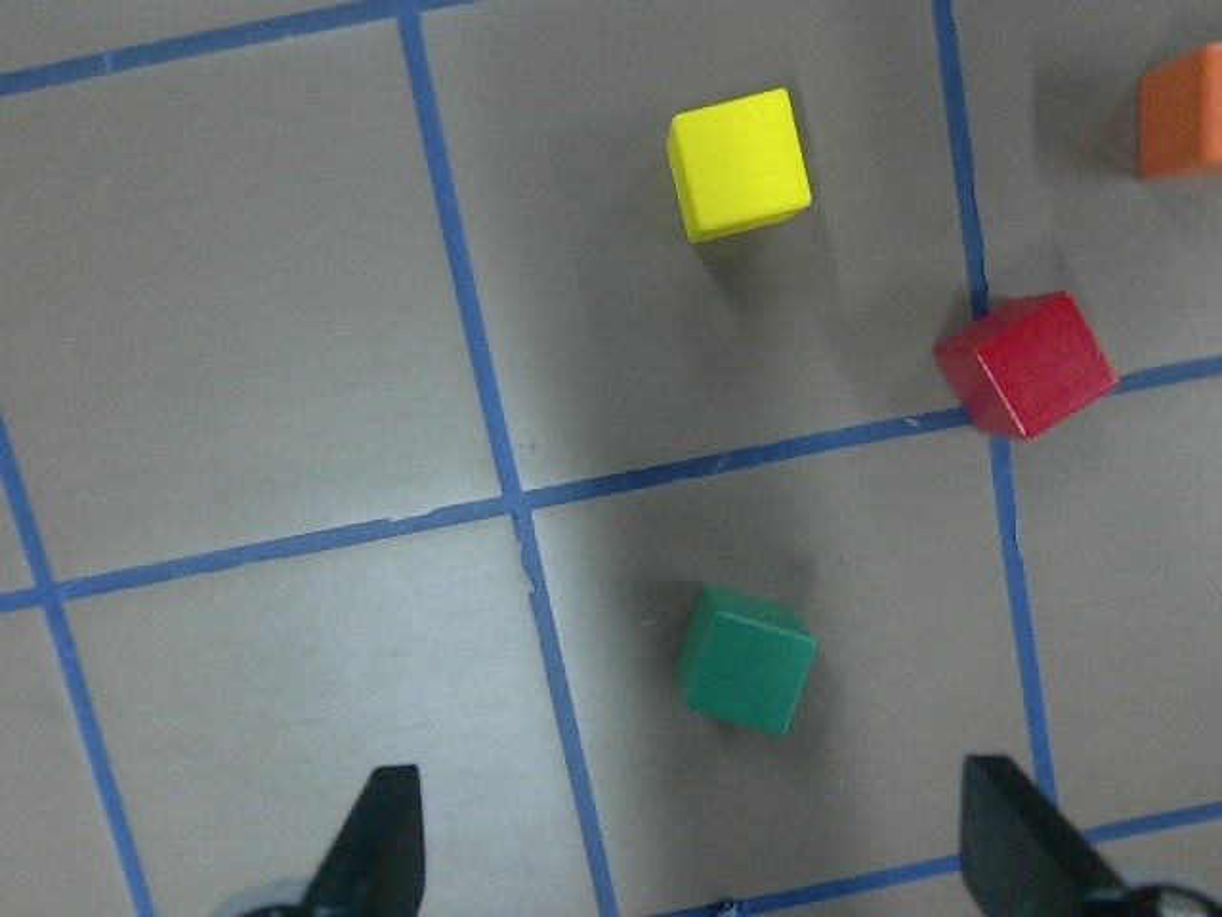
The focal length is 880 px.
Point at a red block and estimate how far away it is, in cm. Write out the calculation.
Position in the image: (1028, 363)
Edges: (963, 404), (1089, 328)
Size in pixels = sqrt((1089 - 963)^2 + (404 - 328)^2) = 147 px
Actual size ≈ 6.4 cm
Depth = focal length * actual size / size in pixels = 880 * 6.4 / 147 = 38.3 cm
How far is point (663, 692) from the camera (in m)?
0.455
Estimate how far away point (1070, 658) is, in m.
0.455
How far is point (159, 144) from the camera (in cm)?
41.1
